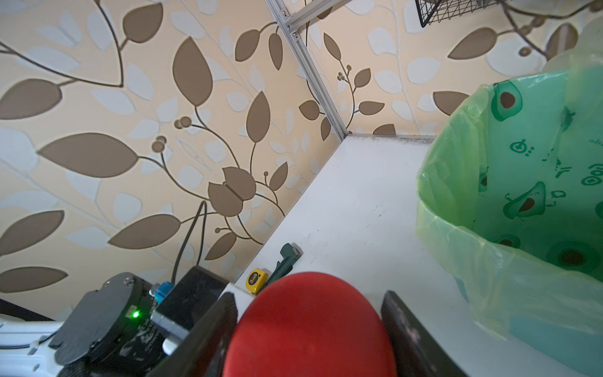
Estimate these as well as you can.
> How much space is there between your fingertips and the green bag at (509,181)?
A. 624mm
B. 224mm
C. 374mm
C
